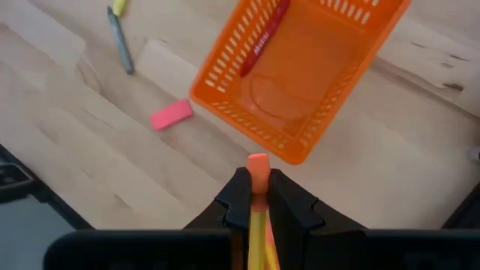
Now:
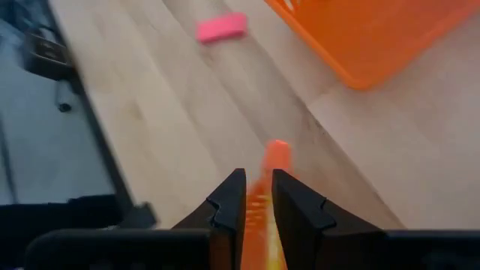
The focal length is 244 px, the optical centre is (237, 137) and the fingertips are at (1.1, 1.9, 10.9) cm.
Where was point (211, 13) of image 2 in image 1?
[158, 104]
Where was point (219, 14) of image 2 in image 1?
[166, 103]
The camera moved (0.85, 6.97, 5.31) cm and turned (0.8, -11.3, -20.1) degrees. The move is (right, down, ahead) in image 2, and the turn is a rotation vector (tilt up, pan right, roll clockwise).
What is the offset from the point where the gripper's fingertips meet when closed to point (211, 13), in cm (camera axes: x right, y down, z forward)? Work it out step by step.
Same point in image 1: (158, 104)
Lens distortion: small
Corrected for the turn = (158, 104) rotated by (-0.8, 11.3, 20.1) degrees = (222, 93)
Parallax in y = 93 − 13 = 80 px
Pixels from centre = 93 − 137 = -44 px
Depth = (focal length × move down − pixels from centre × move ahead) ÷ parallax = (244 × 6.97 − (-44) × 5.31) ÷ 80 = (1700.68 − (-233.64)) ÷ 80 = 1934.32 ÷ 80 = 24.2 cm
Right of the camera = (x − centre x) × depth ÷ focal length = (211 − 237) × 24.2 ÷ 244 = -2.6 cm
Down from the camera = (y − centre y) × depth ÷ focal length = (13 − 137) × 24.2 ÷ 244 = -12.3 cm
Offset = (right, down, depth) − fingertips = (-2.6, -12.3, 24.2) − (1.1, 1.9, 10.9) = (-3.7, -14.2, 13.3) cm
Is that point where the fingertips would close? no
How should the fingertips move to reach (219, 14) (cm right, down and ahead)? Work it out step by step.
Same point in image 1: (166, 103)
Lens distortion: small
Corrected for the turn = (166, 103) rotated by (-0.8, 11.3, 20.1) degrees = (230, 94)
Parallax in y = 94 − 14 = 80 px
Pixels from centre = 94 − 137 = -43 px
Depth = (focal length × move down − pixels from centre × move ahead) ÷ parallax = (244 × 6.97 − (-43) × 5.31) ÷ 80 = (1700.68 − (-228.33)) ÷ 80 = 1929.01 ÷ 80 = 24.1 cm
Right of the camera = (x − centre x) × depth ÷ focal length = (219 − 237) × 24.1 ÷ 244 = -1.8 cm
Down from the camera = (y − centre y) × depth ÷ focal length = (14 − 137) × 24.1 ÷ 244 = -12.1 cm
Offset = (right, down, depth) − fingertips = (-1.8, -12.1, 24.1) − (1.1, 1.9, 10.9) = (-2.9, -14.0, 13.2) cm
Is that point where the fingertips would close? no
